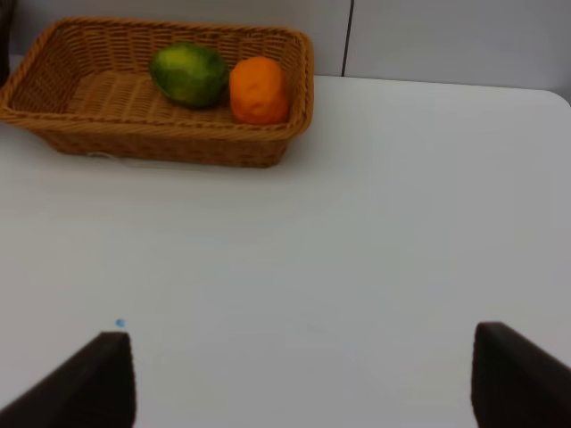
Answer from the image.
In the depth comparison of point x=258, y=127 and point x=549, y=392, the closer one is point x=549, y=392.
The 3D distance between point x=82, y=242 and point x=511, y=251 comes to thirty-eight centimetres.
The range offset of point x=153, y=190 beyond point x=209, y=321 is ten centimetres.
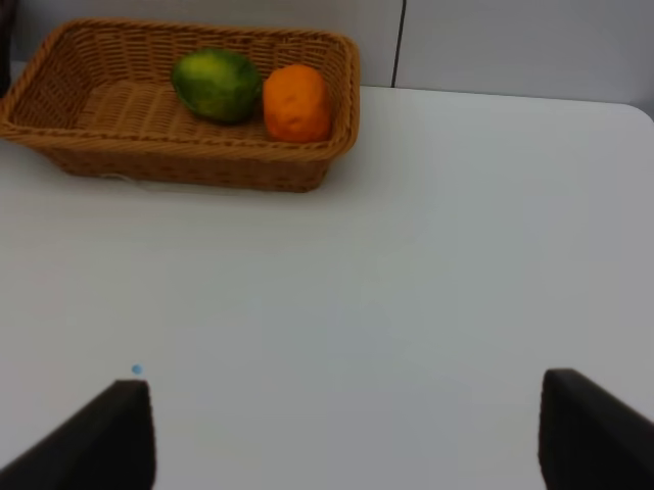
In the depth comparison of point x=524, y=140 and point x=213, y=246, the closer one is point x=213, y=246.
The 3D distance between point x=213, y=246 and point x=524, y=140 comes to thirty-three centimetres.
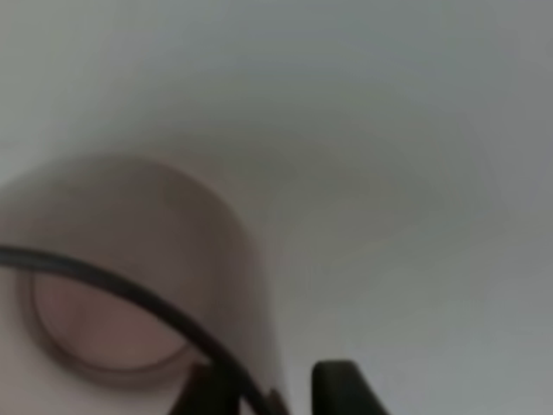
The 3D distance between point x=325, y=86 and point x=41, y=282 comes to eight centimetres.
